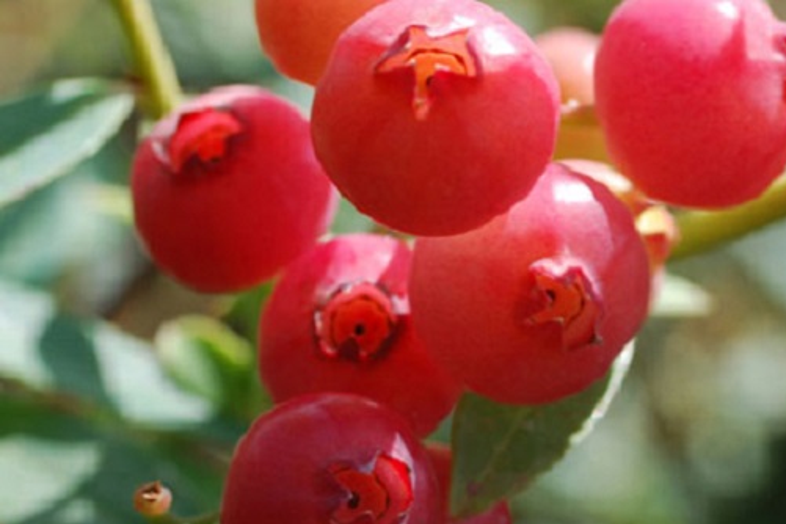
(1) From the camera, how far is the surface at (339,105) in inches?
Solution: 4.5
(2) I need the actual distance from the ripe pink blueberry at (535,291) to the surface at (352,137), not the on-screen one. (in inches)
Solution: 0.5
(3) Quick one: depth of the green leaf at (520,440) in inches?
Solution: 5.0
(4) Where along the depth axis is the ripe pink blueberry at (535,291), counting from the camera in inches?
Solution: 4.5
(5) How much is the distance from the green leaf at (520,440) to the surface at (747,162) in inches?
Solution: 0.8
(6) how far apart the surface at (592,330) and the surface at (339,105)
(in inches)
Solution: 0.7
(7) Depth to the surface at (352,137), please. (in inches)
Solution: 4.4
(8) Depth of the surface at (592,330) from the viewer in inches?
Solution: 4.5
